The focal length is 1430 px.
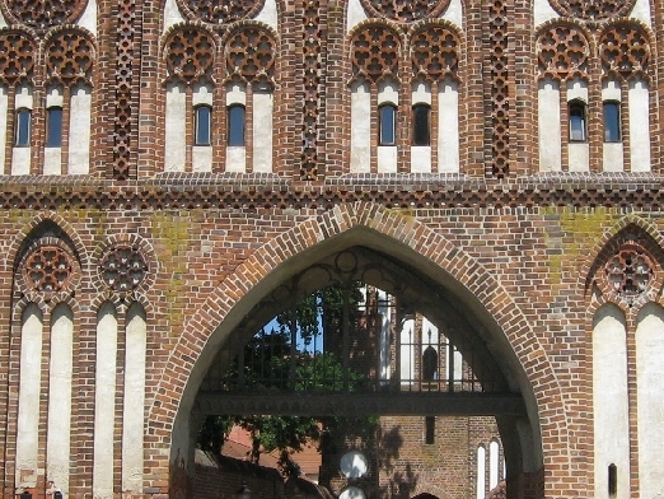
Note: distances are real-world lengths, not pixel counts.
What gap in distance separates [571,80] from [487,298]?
142 inches

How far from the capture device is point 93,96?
2150 centimetres

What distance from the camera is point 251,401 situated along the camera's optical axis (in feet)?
71.2

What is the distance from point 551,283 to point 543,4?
14.1 ft

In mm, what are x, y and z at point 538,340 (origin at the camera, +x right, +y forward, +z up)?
(2962, 20455, -1304)

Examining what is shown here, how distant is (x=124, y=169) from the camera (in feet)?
69.1

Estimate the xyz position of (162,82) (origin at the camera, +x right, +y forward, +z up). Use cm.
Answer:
(-255, 2146, 252)

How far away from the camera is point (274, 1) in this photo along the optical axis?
858 inches

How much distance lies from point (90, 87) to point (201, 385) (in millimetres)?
4805

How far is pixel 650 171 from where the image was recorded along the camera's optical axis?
21006 millimetres

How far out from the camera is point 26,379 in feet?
68.0

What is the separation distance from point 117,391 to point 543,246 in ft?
21.4

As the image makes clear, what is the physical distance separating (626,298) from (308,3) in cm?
646

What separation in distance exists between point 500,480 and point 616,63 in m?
26.5

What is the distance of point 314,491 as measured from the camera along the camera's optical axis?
1744 inches

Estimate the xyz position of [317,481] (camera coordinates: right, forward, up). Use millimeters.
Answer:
(-504, 49020, -7997)

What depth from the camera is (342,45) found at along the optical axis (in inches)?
849

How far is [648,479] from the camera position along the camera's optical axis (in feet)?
65.8
